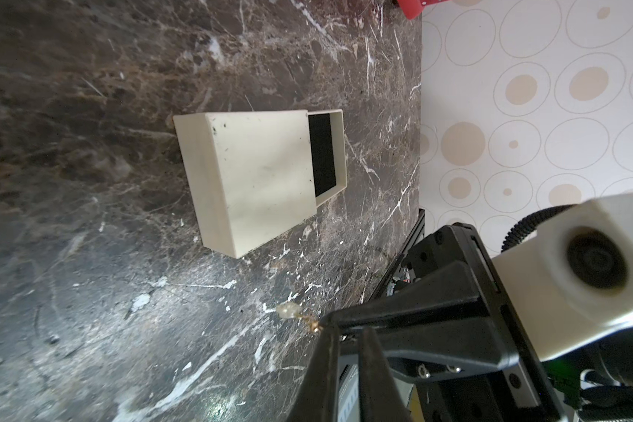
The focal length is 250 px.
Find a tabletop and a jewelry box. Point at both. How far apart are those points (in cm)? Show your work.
Tabletop: pixel (109, 323), depth ≈ 12.8 cm
Jewelry box: pixel (256, 177), depth ≈ 15.3 cm
Offset across the image ≈ 9.8 cm
Depth offset = 15.3 - 12.8 = 2.5 cm
Straight-line distance = √(offset across the image² + depth offset²) = √(9.8² + 2.5²) = 10.1 cm
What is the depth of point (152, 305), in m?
0.144
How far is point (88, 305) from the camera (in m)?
0.120
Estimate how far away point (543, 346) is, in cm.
12.7
